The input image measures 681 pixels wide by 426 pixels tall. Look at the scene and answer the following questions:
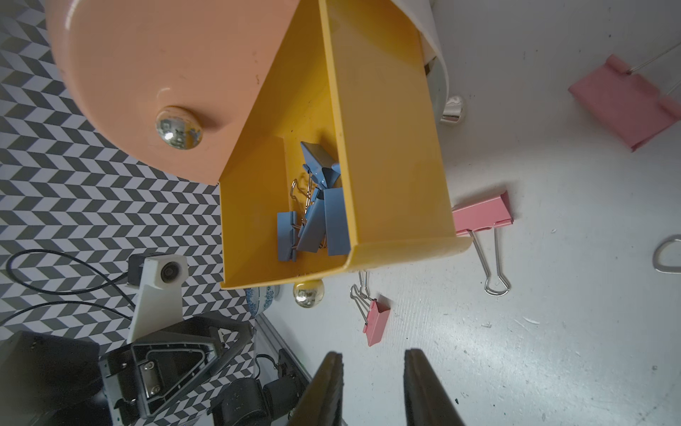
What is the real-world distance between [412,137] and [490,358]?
0.196 m

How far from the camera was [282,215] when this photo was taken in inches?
10.18

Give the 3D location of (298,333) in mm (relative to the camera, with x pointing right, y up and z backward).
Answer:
(-106, -202, -457)

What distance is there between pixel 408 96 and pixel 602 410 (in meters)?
0.220

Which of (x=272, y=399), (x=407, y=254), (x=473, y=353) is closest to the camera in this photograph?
(x=407, y=254)

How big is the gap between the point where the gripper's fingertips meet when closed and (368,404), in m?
0.283

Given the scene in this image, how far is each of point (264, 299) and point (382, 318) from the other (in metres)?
0.352

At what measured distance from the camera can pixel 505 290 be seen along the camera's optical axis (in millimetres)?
194

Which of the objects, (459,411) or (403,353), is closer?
(459,411)

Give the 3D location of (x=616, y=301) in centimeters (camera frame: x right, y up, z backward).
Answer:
(16.4, -4.7, -14.8)

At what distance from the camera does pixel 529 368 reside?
0.599 feet

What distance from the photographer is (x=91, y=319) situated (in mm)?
508

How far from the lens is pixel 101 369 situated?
0.219m

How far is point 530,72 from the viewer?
18.1cm

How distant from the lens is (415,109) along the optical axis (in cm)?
11.1

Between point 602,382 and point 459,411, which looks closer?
point 602,382

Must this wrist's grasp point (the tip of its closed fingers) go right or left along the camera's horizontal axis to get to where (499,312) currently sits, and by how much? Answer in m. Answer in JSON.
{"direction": "right", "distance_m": 0.116}

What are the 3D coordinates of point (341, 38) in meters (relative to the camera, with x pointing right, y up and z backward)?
(-0.004, 0.063, -0.087)

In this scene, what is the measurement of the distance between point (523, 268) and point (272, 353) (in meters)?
0.576

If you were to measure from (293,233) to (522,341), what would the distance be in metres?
0.220

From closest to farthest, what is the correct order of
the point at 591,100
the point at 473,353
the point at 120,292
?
1. the point at 591,100
2. the point at 473,353
3. the point at 120,292

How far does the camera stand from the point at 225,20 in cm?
9.9

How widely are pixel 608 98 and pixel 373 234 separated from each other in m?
0.180

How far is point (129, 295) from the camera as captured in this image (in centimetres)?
54.3

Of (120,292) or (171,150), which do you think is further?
(120,292)

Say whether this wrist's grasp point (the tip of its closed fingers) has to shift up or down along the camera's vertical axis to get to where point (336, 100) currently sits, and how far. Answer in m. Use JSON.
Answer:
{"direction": "up", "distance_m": 0.089}

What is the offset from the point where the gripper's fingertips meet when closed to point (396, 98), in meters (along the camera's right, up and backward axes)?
(0.014, 0.100, -0.008)
